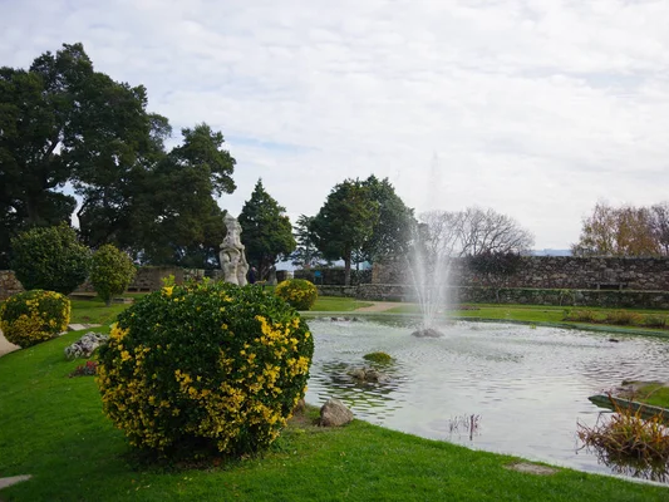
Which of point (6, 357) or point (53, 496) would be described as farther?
point (6, 357)

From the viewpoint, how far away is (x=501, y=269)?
1323 inches

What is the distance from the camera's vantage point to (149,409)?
207 inches

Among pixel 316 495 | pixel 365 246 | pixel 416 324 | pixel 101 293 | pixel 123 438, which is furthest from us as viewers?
pixel 365 246

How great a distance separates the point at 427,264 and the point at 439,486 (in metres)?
41.1

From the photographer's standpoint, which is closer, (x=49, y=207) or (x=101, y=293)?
(x=101, y=293)

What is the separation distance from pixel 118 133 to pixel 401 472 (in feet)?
111

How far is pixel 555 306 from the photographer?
28253 millimetres

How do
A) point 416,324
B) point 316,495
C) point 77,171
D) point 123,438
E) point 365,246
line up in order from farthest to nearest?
point 365,246
point 77,171
point 416,324
point 123,438
point 316,495

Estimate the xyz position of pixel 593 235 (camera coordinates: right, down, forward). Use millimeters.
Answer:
(25071, -1518, 54785)

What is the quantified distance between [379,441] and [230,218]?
63.2ft

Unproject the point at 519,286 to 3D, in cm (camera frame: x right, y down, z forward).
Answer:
(1089, 211, 3336)

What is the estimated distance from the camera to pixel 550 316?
75.2ft

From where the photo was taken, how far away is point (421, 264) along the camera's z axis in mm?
41587

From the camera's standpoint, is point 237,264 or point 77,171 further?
point 77,171

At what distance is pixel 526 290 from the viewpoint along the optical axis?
30457 mm

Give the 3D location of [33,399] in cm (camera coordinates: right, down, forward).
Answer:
(-487, 241, 915)

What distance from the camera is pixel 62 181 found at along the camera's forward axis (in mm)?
34206

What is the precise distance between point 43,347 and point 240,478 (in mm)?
11173

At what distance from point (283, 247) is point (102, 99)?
822 inches

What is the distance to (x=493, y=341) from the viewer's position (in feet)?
51.7

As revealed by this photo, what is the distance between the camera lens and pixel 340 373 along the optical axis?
1084cm

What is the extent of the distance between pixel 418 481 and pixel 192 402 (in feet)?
7.05
